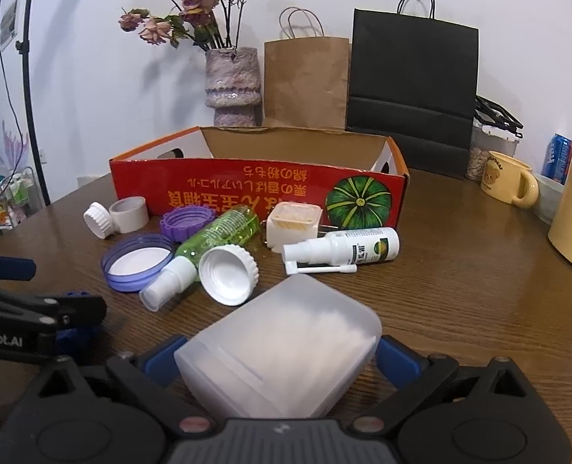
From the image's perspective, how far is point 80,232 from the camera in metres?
0.304

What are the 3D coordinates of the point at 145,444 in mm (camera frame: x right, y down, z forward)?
(-27, 40, 41)

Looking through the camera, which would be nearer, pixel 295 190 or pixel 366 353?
pixel 366 353

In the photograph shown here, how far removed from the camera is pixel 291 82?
63.0 centimetres

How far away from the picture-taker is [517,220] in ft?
1.209

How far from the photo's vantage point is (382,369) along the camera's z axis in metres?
0.115

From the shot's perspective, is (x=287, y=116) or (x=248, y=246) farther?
(x=287, y=116)

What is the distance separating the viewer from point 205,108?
80.0 cm

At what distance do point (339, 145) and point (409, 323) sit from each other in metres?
0.345

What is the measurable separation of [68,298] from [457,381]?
0.181 metres

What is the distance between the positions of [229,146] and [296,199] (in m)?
0.290

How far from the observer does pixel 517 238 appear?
313 mm

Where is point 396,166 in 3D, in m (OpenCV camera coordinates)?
(0.117, -0.072, 0.296)

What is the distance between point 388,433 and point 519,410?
0.035m

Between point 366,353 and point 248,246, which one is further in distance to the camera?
point 248,246

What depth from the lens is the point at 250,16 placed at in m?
0.628

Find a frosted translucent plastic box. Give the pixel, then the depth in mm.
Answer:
(282,347), 110 mm

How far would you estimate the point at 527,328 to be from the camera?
0.173 m
